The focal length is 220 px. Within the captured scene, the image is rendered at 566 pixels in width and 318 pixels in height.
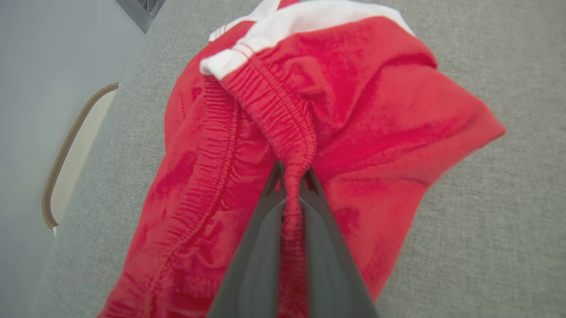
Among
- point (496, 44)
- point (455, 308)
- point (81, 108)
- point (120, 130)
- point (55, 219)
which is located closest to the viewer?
point (455, 308)

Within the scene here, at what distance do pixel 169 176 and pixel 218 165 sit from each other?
0.03m

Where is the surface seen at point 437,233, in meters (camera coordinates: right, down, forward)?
(0.076, 0.040, 0.104)

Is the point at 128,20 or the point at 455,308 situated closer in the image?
the point at 455,308

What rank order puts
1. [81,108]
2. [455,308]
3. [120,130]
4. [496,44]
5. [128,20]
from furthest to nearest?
[128,20]
[81,108]
[120,130]
[496,44]
[455,308]

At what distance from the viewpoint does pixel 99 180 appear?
0.493ft

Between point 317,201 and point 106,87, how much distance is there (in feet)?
1.84

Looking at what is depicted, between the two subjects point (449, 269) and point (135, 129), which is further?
point (135, 129)

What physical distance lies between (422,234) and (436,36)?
12.6 cm

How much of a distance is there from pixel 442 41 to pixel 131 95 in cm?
23.3

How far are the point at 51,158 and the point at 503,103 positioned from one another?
0.63 meters

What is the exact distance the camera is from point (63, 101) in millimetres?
393

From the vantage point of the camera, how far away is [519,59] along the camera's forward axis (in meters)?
0.13

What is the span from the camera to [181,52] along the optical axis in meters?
0.17

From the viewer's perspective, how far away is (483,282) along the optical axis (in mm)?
96

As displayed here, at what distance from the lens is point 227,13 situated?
178 mm

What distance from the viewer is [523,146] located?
0.11 metres

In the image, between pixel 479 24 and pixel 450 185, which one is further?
pixel 479 24

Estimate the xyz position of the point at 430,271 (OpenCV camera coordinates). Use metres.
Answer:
(0.071, 0.057, 0.100)

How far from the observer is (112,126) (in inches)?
6.56

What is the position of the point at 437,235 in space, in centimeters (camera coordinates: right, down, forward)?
(7.6, 4.1, 10.4)

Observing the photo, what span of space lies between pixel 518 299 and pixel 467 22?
0.540 feet

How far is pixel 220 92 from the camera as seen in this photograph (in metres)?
0.11
